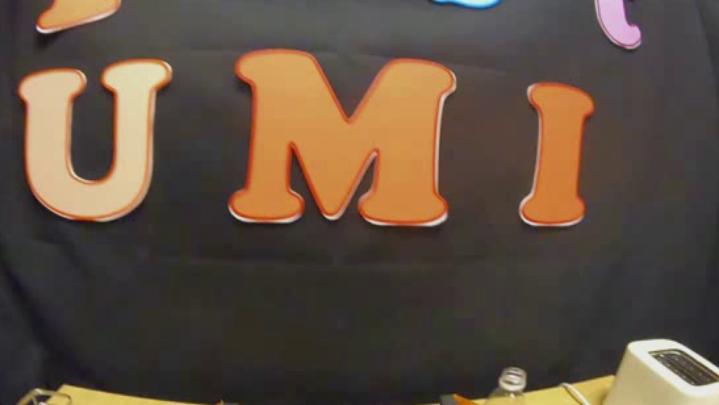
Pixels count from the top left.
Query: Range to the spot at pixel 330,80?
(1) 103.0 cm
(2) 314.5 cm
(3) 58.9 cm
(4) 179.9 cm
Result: (3) 58.9 cm
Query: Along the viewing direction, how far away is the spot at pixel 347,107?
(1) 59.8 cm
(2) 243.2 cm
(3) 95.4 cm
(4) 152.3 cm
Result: (1) 59.8 cm
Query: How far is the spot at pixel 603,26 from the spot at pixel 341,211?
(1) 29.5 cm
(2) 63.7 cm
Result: (2) 63.7 cm
